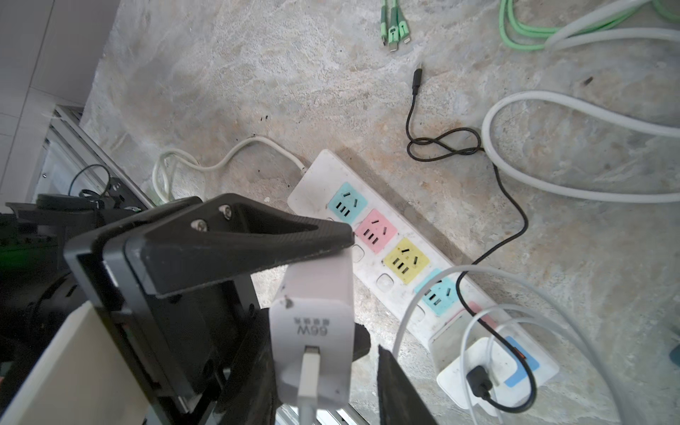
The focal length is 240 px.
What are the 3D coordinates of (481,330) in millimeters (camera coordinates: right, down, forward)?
(120, 74, 184)

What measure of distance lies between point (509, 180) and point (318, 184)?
19.7cm

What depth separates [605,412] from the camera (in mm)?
225

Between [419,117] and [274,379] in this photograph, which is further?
[419,117]

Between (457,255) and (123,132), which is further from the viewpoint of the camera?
(123,132)

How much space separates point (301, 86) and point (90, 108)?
1.399 feet

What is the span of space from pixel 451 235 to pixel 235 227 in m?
0.23

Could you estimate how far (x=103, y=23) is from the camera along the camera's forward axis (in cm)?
45.3

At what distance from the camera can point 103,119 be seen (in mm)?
431

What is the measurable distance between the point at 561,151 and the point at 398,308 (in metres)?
0.21

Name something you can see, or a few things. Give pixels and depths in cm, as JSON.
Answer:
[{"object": "table", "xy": [257, 91], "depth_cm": 32.8}, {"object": "strip", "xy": [313, 173], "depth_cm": 27.6}, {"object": "plug", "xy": [313, 294], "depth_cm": 7.9}]

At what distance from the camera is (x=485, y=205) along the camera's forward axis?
0.816 feet

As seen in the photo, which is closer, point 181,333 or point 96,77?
point 181,333

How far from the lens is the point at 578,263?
226mm

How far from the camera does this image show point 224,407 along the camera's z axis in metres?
0.10

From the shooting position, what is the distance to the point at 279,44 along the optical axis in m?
0.31

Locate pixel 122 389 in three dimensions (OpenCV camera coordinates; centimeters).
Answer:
(-8.0, 5.8, 9.3)

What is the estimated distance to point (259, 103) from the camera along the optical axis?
328 mm
